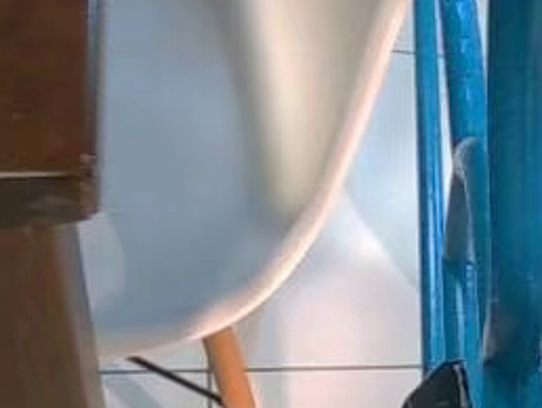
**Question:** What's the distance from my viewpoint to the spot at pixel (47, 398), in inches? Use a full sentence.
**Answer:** Looking through the camera, the spot at pixel (47, 398) is about 12.4 in away.

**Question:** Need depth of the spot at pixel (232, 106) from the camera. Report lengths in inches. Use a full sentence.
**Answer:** The spot at pixel (232, 106) lies at roughly 25.0 in from the camera.

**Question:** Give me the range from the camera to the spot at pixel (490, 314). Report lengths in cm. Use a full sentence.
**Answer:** Along the camera's viewing axis, the spot at pixel (490, 314) is 7.0 cm out.

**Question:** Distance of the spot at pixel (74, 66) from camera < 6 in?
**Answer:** No.

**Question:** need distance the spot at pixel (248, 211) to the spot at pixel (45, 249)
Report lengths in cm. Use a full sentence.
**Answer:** The real-world distance between the spot at pixel (248, 211) and the spot at pixel (45, 249) is approximately 32.3 cm.

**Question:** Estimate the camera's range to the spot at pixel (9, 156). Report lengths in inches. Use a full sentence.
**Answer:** In this image, the depth of the spot at pixel (9, 156) is roughly 8.5 in.

